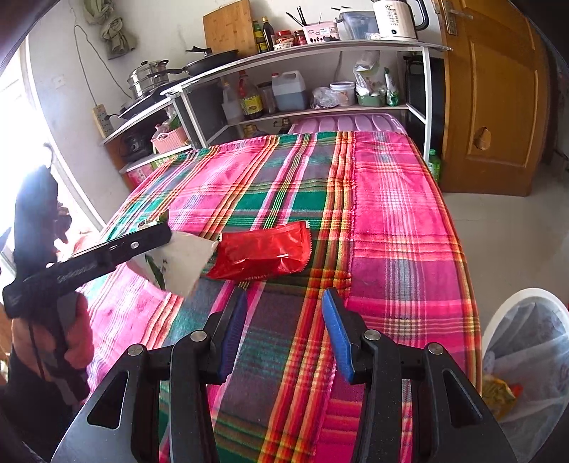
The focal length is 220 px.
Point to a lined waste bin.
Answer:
(529, 342)

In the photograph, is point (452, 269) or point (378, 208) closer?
point (452, 269)

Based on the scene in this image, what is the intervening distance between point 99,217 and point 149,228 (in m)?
1.35

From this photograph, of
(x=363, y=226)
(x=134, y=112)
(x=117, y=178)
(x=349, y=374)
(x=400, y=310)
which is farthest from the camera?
(x=117, y=178)

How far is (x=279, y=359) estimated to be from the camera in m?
0.13

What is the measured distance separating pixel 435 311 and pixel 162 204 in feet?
1.31

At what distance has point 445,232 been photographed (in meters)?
0.17

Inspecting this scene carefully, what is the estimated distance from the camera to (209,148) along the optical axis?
18.14 inches

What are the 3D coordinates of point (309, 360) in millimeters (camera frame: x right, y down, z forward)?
(18, 79, 128)

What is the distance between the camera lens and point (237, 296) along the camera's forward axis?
0.10m

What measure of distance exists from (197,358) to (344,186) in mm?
235

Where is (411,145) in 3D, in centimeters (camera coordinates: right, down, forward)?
(21.3, -15.7, 29.3)

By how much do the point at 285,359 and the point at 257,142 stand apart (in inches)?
15.55

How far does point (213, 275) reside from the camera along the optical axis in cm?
18.5

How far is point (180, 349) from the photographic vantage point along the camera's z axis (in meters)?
0.07

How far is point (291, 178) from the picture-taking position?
0.29 m

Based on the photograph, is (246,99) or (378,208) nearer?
(378,208)

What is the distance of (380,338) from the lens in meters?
0.07
